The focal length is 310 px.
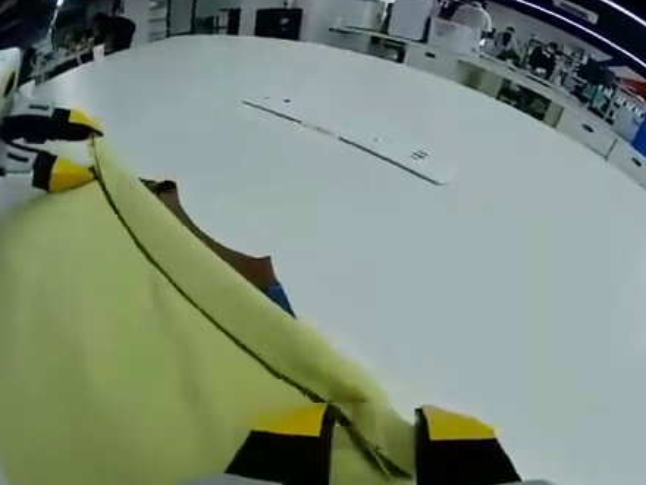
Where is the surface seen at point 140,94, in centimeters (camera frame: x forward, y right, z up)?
(44.3, -33.7, 26.6)

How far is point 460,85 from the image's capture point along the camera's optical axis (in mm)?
686

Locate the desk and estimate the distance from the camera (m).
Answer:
(542, 269), 0.199 m

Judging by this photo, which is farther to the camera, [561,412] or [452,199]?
[452,199]

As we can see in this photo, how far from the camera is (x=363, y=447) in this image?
10.4cm

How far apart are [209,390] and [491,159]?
0.381m

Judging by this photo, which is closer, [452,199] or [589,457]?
[589,457]

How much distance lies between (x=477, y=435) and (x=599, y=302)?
0.679 ft

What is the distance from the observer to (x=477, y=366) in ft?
0.457

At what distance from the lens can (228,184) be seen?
0.240m

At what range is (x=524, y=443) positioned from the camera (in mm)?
105

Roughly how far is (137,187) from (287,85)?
13.68 inches

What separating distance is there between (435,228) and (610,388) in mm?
178

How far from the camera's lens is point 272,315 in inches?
5.29

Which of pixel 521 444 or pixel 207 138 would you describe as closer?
pixel 521 444

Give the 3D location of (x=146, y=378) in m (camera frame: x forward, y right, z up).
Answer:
(0.113, -0.081, -0.057)

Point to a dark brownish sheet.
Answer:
(229, 260)

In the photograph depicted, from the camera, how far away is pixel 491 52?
4.012m

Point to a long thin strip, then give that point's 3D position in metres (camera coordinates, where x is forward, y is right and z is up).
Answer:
(344, 138), at (0.320, 0.021, 0.111)

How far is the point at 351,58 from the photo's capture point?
2.453ft
